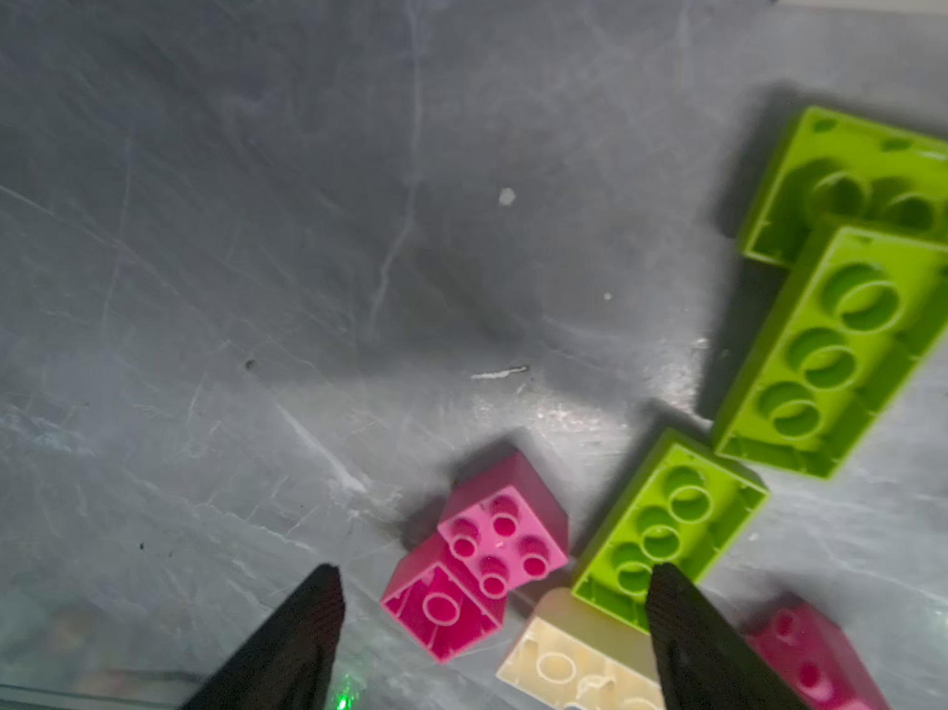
Question: If the lime green brick at x=689, y=499 were slid straight up to the top edge of the photo, would it still be in the left half?
[A] yes [B] no
Answer: [B]

Question: To crop the lime green brick at x=689, y=499 out of this picture while leaving the small pink brick at x=436, y=602 in, which edge, right or left, should the crop come from?
[A] right [B] left
Answer: [A]

